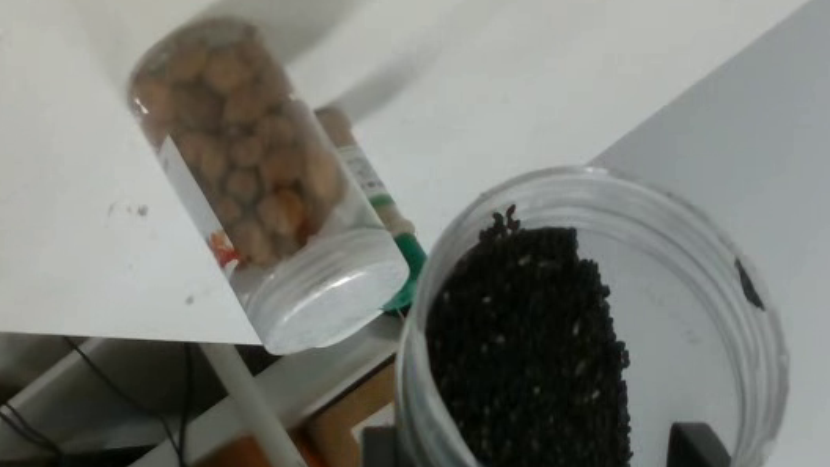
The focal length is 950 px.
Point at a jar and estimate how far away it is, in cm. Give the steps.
Location: (308, 260)
Endpoints: (178, 30), (350, 332)
Size in the image = √((350 - 178)² + (332 - 30)²) = 348 px
Physical size ≈ 13.5 cm
Distance from the camera = focal length × physical size / size in the image = 950 × 13.5 / 348 = 36.9 cm
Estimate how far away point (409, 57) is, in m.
0.477
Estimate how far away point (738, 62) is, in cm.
83.2
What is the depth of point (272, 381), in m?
1.311
